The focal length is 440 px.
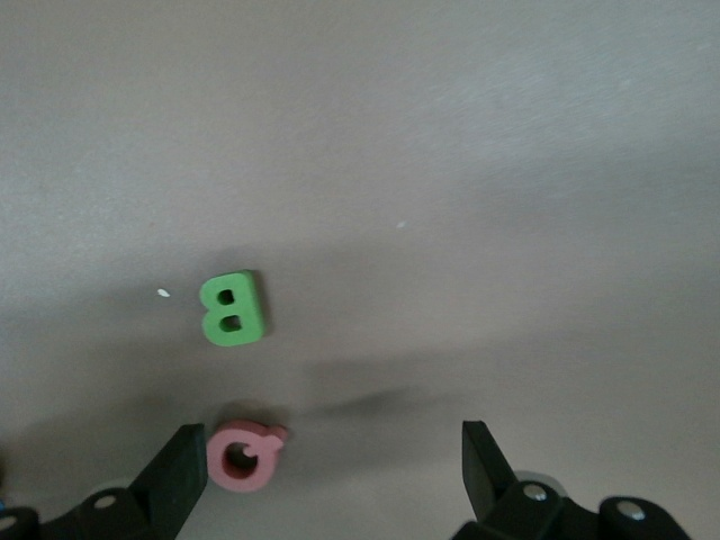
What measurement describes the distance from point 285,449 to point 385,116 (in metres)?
0.157

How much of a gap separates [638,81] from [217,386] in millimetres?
223

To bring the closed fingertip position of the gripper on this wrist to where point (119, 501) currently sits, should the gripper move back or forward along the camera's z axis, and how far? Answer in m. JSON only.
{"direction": "back", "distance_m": 0.061}

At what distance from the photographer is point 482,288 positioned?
7.48 inches

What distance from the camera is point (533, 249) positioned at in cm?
18.7

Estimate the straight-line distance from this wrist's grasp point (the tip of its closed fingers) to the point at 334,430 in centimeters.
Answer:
4.2

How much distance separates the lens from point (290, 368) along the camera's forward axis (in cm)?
19.8

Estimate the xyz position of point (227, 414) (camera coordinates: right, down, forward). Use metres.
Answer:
(-0.063, 0.067, 0.203)

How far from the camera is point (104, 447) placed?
207 mm

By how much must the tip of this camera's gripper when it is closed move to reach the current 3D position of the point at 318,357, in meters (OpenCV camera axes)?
(-0.009, -0.021, 0.033)

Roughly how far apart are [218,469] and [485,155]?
0.600 ft

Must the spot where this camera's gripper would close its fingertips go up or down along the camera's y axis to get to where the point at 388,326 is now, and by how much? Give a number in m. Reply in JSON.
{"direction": "up", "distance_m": 0.035}

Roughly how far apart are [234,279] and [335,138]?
0.239 feet

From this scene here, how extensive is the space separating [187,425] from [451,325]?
11.3cm

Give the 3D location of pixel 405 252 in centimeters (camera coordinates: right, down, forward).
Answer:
(1.8, -0.8, 18.8)

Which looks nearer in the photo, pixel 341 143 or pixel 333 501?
pixel 341 143

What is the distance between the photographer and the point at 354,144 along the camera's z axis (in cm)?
18.1

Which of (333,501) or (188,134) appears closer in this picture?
(188,134)

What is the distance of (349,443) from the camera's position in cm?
20.4

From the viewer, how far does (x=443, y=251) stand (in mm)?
188

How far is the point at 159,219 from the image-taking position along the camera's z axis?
189mm

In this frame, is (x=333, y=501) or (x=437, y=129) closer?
(x=437, y=129)

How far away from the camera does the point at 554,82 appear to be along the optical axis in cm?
17.6

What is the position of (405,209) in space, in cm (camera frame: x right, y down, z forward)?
(1.8, -2.6, 18.5)

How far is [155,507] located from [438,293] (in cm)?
12.8
